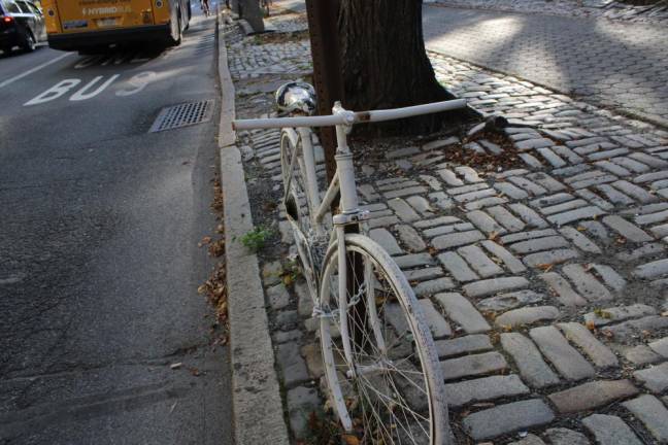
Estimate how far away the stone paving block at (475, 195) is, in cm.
446.1
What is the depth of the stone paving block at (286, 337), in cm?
315.0
